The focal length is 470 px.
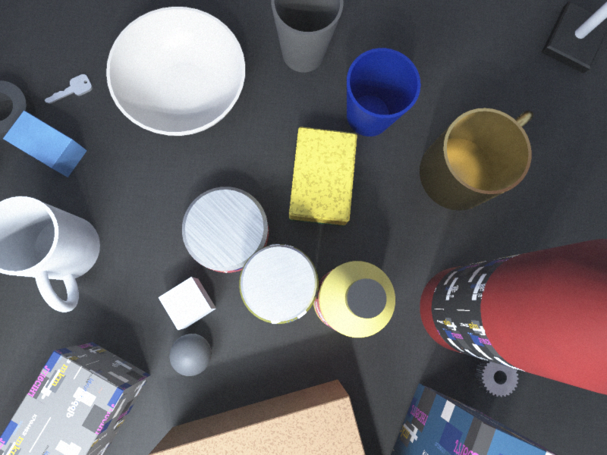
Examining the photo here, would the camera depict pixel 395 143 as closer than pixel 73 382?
No

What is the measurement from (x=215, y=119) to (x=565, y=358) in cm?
38.1

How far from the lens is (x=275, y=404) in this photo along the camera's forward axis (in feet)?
1.442

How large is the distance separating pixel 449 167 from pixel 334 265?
6.04 inches

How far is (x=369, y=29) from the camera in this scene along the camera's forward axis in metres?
0.542

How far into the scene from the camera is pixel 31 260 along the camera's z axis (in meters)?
0.470

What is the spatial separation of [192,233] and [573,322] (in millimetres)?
333

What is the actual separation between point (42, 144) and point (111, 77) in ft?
0.315

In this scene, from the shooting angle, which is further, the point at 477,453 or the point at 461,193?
the point at 461,193

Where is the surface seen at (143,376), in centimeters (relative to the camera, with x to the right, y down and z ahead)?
(-15.5, 14.5, 45.6)

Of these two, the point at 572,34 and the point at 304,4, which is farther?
the point at 572,34

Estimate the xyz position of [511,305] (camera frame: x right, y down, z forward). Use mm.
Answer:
(131, 49, 296)

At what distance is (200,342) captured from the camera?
0.450m

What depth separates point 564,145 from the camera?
53.0cm

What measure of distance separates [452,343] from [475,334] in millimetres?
79

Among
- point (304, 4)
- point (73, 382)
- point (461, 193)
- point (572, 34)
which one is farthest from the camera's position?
point (572, 34)

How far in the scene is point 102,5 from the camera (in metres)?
0.532

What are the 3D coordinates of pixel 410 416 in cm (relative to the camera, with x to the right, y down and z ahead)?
(10.6, 18.6, 46.2)

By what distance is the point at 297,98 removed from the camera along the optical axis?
1.722 ft

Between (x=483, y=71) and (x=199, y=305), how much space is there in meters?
0.408

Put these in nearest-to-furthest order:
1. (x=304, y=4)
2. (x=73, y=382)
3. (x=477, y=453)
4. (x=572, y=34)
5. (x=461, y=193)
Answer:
(x=477, y=453) < (x=73, y=382) < (x=461, y=193) < (x=304, y=4) < (x=572, y=34)

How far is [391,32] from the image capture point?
0.542m

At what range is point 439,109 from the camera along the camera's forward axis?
0.530 metres
